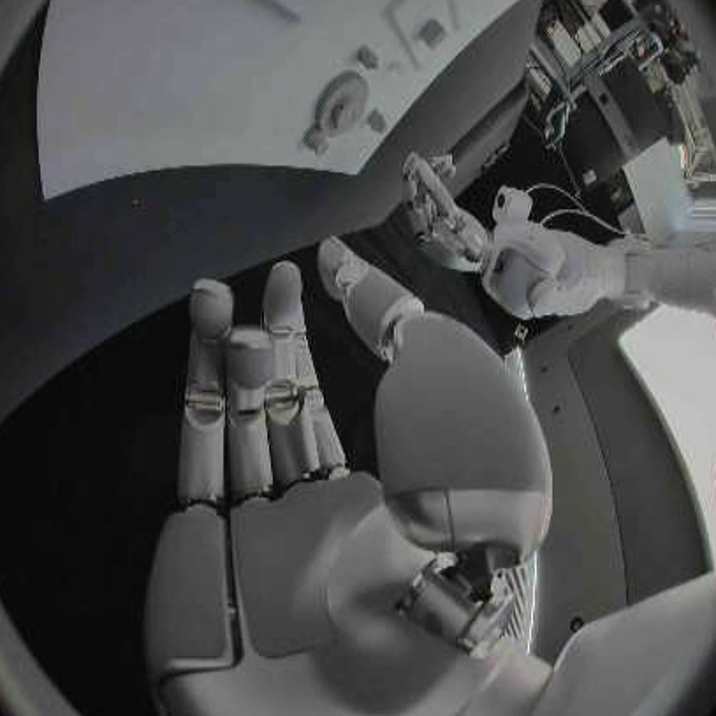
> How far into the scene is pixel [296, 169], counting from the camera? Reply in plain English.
From the viewpoint of this photo, pixel [296, 169] is 0.241 meters away.
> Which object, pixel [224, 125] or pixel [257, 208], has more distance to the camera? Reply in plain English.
Comparing how far pixel [224, 125] and pixel [257, 208] are from the camera, the farther is pixel [257, 208].
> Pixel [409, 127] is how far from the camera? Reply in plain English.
Pixel [409, 127] is at a depth of 0.332 meters.
